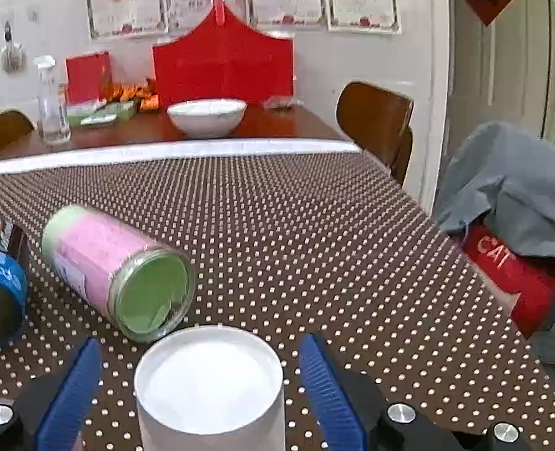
Prompt: How far does the camera sit from pixel (110, 80) in meters?
Response: 1.174

Prompt: How far does the camera sit from pixel (343, 157) in meters?
Response: 0.651

Prompt: How far does the camera sit from pixel (261, 37) in meters?
Response: 1.035

Prompt: How far does the camera sit from pixel (506, 354) in meters?
Response: 0.247

